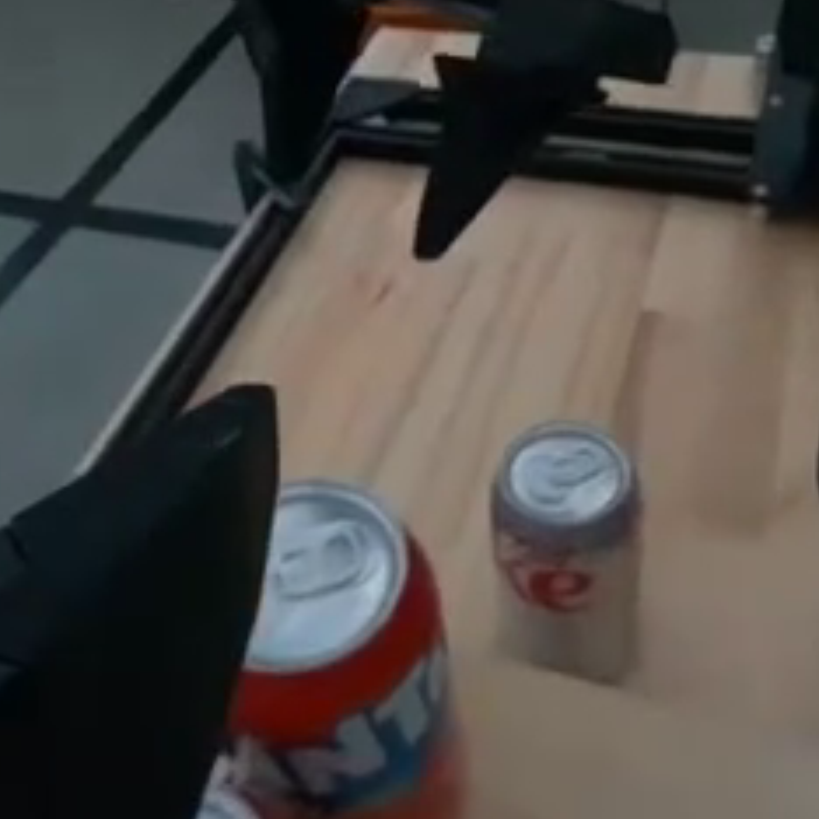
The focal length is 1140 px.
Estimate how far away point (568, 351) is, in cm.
68.4
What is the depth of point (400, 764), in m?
0.282
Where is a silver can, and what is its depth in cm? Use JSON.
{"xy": [568, 498], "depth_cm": 45.9}
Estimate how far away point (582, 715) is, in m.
0.363
